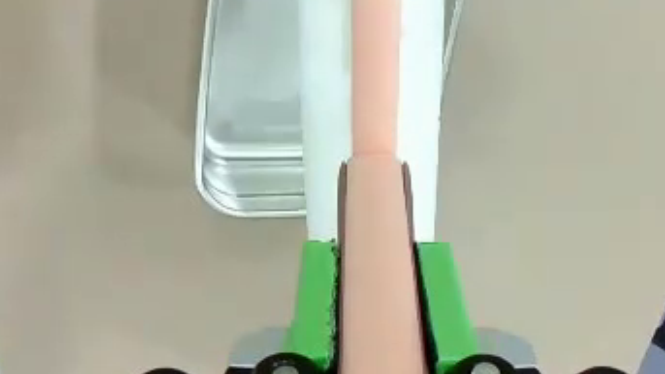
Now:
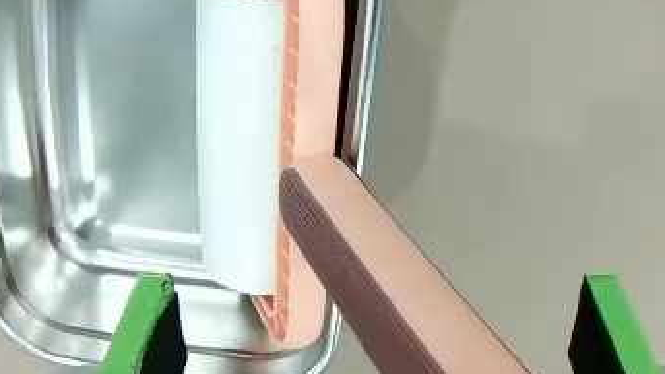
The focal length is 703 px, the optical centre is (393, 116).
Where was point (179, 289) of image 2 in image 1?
[292, 165]
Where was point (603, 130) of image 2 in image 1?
[530, 38]
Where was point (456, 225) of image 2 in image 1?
[451, 103]
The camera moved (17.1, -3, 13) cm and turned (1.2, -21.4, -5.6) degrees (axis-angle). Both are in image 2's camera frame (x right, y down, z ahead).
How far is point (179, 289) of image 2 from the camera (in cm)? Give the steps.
Same point in image 1: (292, 165)
Lens distortion: too large to triangulate
Depth ≈ 25.9 cm
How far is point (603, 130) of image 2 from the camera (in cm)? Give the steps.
Same point in image 1: (530, 38)
Lens distortion: too large to triangulate
Depth ≈ 25.4 cm
